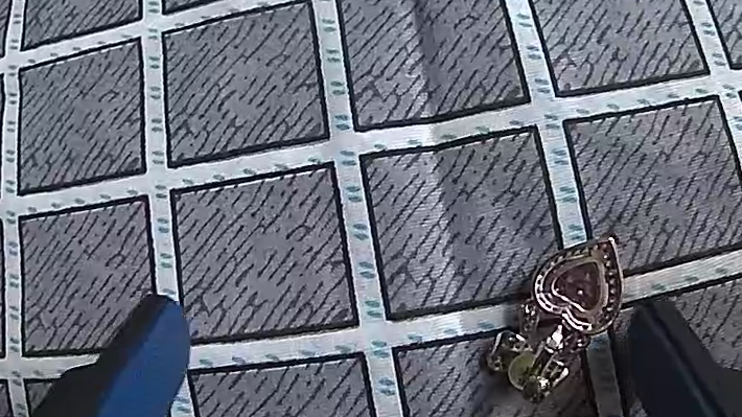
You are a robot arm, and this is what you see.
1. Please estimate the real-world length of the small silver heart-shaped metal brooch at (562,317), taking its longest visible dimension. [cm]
3.6
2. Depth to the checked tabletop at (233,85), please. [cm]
14.2
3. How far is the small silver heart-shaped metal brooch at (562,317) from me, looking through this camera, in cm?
11.9
